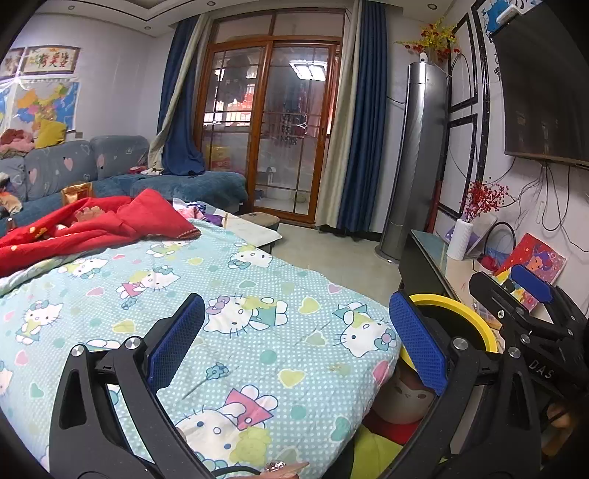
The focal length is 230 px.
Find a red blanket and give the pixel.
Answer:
(92, 228)

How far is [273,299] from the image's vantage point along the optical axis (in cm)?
35.4

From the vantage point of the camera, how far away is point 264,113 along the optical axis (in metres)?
2.310

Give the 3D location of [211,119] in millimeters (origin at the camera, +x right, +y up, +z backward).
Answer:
(-1040, 1438, -2436)

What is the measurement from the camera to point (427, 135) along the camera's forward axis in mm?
1465

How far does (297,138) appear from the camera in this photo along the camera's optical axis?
233.8 centimetres

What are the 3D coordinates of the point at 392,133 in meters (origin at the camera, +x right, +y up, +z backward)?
(0.936, 0.969, -1.865)

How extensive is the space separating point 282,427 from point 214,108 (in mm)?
3000

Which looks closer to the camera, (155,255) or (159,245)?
(155,255)

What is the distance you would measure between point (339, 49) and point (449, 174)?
5.573 ft

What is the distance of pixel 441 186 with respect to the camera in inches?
65.26

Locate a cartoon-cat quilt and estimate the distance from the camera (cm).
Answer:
[221,317], 29.3 cm

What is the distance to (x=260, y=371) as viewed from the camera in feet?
0.709

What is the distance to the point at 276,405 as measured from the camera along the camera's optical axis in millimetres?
176

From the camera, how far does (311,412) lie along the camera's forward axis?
0.172 m

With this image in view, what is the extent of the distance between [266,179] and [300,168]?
432mm

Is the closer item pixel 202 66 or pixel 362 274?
pixel 362 274

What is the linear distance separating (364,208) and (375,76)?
130.4 centimetres

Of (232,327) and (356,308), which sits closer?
(232,327)
